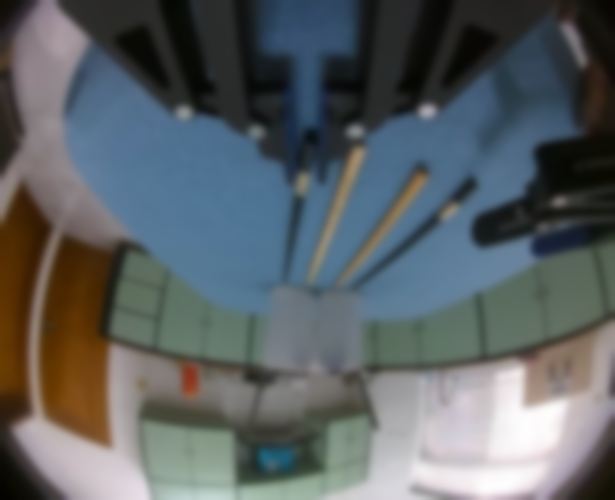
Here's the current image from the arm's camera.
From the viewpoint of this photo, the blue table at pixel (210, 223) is 19 centimeters away.
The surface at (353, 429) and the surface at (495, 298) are 197 centimeters apart.
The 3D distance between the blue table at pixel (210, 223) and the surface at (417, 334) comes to 170 centimeters.
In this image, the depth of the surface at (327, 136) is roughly 8 centimeters.
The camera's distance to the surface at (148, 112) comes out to 9 centimeters.
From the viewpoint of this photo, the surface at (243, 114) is 7 centimeters away.
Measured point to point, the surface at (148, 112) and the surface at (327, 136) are 9 centimeters apart.
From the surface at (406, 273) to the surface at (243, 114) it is 27 centimeters.
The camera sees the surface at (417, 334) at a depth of 147 centimeters.
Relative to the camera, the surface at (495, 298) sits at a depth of 107 centimeters.
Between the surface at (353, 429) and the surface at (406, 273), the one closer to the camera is the surface at (406, 273).
